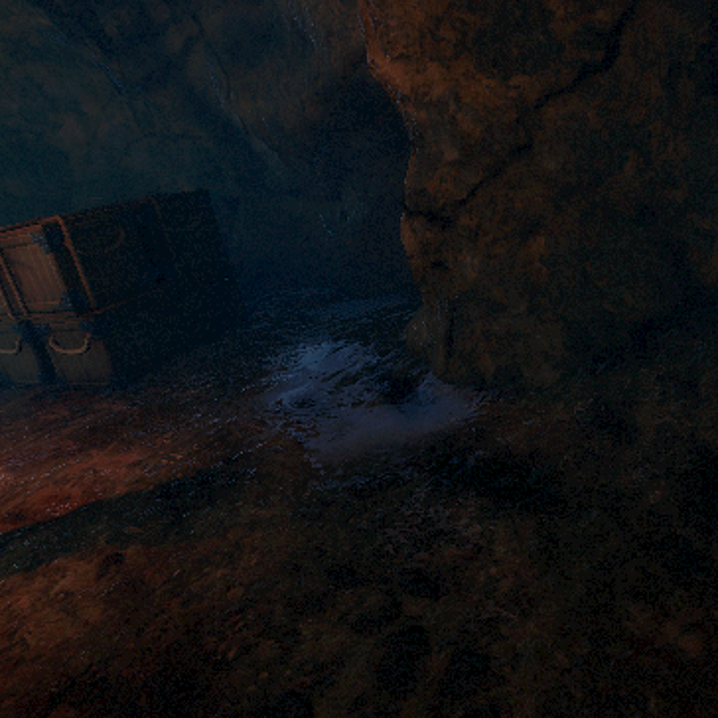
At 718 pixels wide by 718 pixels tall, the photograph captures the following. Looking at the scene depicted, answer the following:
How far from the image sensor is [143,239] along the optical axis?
7.32m

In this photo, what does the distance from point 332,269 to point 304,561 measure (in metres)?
6.31

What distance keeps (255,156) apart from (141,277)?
14.6 feet

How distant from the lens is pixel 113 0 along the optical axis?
29.9ft

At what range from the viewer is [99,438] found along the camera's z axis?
545cm

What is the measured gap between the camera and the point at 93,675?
277 centimetres

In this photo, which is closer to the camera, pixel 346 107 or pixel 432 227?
pixel 432 227

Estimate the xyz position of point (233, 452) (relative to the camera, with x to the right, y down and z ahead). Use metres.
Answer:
(-0.83, 0.64, 4.44)

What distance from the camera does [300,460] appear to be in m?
4.03

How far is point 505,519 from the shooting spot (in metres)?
3.00

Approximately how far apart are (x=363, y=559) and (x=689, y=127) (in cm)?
413

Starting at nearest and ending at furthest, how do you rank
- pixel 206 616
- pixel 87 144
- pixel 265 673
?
pixel 265 673 → pixel 206 616 → pixel 87 144

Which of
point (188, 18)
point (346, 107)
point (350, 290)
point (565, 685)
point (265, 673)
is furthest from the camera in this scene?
point (188, 18)

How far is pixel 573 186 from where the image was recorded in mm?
4403

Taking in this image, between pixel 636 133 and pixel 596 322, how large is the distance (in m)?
1.59

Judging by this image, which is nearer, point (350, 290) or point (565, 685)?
point (565, 685)

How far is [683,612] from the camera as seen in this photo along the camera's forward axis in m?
2.19

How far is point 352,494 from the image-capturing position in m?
3.57

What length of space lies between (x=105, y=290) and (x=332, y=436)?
3618mm

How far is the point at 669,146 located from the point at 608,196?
711 mm

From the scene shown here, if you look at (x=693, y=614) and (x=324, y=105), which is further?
(x=324, y=105)

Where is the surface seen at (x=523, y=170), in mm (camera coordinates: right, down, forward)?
(1155, -1301, 4262)

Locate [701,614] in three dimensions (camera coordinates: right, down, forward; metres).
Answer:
(1.25, 0.93, 2.16)
